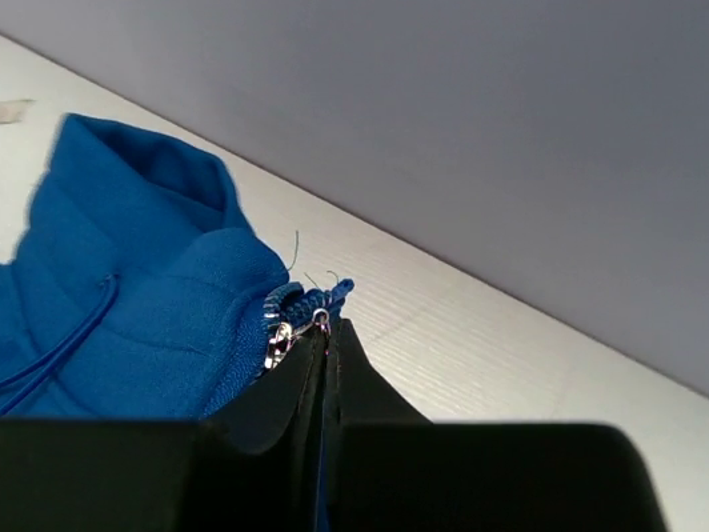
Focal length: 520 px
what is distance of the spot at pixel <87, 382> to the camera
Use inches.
8.5in.
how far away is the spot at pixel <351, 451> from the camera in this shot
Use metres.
0.032m.
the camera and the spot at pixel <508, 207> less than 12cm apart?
No.
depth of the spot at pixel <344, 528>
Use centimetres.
2.9cm.
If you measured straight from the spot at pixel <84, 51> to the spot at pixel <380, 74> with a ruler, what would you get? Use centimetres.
22.4cm.
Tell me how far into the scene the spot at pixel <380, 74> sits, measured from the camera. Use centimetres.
22.4cm.
